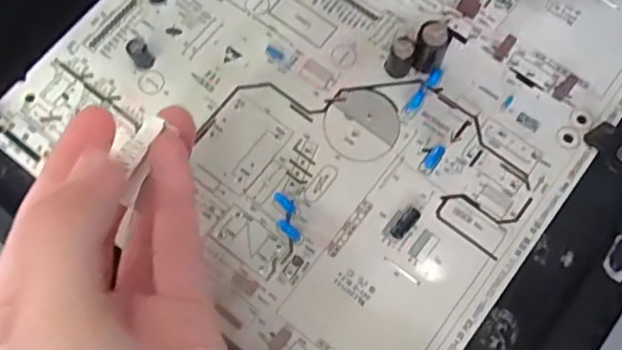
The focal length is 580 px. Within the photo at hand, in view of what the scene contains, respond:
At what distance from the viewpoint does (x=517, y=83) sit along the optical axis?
23.3cm

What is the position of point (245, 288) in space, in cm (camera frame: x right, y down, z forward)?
(-2.4, 4.1, 21.1)

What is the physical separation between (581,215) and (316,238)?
0.099 m

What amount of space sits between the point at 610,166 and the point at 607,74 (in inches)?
1.55

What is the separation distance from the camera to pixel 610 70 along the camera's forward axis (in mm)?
235

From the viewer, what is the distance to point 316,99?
233mm

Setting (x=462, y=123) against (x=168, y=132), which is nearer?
(x=168, y=132)

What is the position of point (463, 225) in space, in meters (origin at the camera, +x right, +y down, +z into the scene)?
(0.057, 0.019, 0.218)

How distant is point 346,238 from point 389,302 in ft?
0.090

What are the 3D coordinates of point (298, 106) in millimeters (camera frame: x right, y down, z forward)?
(-5, -27, 232)

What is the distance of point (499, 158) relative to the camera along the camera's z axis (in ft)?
0.738

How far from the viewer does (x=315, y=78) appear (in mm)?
235

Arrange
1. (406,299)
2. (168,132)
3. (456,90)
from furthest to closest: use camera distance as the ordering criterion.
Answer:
(456,90) → (406,299) → (168,132)

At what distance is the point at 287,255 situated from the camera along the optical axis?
21.5 cm

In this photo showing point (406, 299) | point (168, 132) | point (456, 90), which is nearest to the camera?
point (168, 132)

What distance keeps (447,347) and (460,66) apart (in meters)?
0.110

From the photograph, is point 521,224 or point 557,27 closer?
point 521,224

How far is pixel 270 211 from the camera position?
0.719 feet

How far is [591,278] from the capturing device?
21.2 centimetres

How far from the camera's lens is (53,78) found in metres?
0.236

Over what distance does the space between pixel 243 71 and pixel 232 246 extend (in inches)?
2.82

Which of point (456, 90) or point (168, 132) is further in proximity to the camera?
point (456, 90)

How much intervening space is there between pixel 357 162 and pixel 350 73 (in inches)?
1.47
